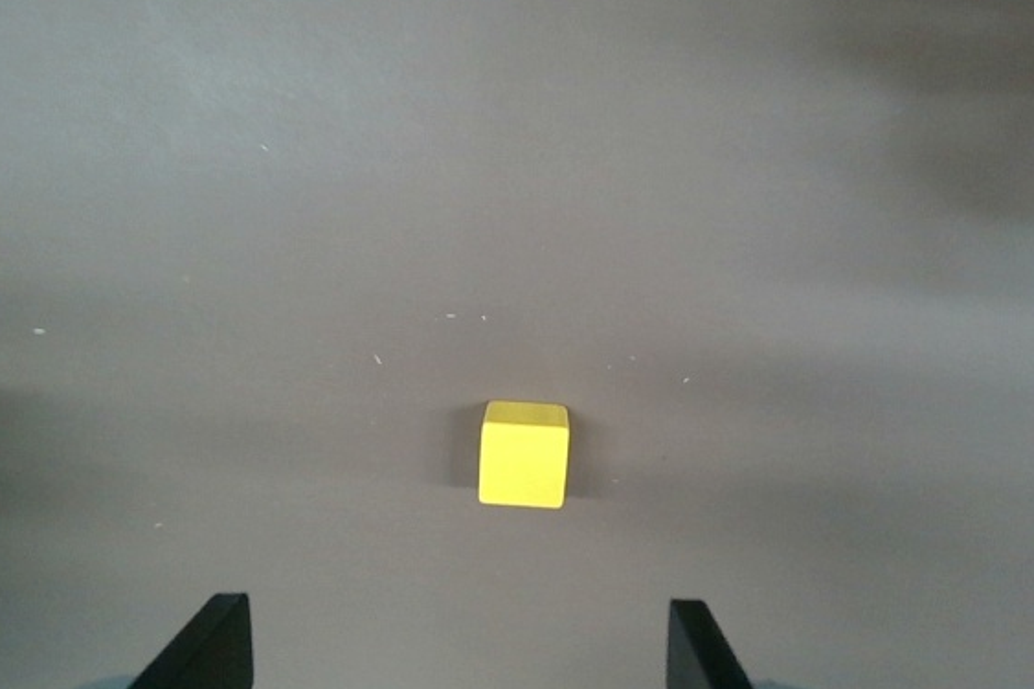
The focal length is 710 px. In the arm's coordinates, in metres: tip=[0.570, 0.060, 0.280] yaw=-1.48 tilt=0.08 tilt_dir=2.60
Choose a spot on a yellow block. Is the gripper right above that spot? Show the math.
Yellow block: pixel (522, 436)
Where the gripper would land: (513, 369)
Gap right in the picture ~ 0.006 m
Gap up in the picture ~ -0.029 m
Picture right, in the arm's axes = (cos(yaw), sin(yaw)) = (cos(-1.48), sin(-1.48)) = (0.091, -0.996)
Picture up, in the arm's axes = (-sin(yaw), cos(yaw)) = (0.996, 0.091)
Move = gap right * picture right + gap up * picture up = 0.006 * (0.091, -0.996) + (-0.029) * (0.996, 0.091) = (-0.028, -0.009) m
New position = tip + move = (0.570, 0.060) + (-0.028, -0.009) = (0.542, 0.051) m
Length of the move = sqrt((-0.028)**2 + (-0.009)**2) = 0.029 m
Lined up (within 0.02 m)? 0.029 >= 0.02, so no
